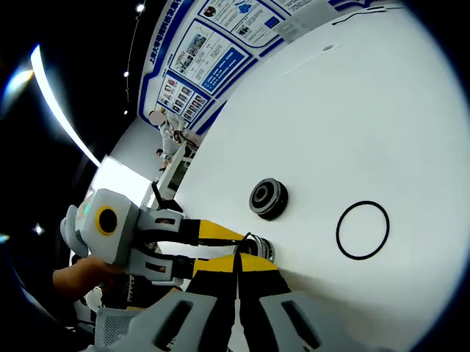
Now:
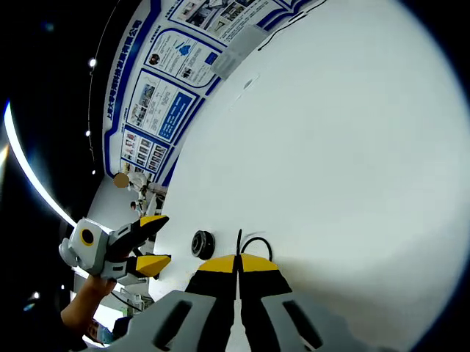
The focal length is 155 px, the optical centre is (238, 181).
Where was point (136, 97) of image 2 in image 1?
[184, 44]
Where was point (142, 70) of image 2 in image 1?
[194, 20]
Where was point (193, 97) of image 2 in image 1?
[245, 56]
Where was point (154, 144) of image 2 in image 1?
[195, 93]
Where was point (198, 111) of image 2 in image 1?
[248, 69]
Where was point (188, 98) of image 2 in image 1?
[240, 55]
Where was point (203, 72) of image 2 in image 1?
[261, 34]
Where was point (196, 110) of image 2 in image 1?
[246, 68]
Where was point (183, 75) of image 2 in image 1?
[239, 32]
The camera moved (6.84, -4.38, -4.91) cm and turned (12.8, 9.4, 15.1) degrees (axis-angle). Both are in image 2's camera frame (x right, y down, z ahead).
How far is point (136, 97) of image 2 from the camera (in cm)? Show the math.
Same point in image 1: (184, 44)
Lens distortion: too large to triangulate
Depth ~ 182.6 cm
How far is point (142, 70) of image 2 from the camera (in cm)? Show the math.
Same point in image 1: (194, 20)
Lens distortion: too large to triangulate
Depth ~ 149.3 cm
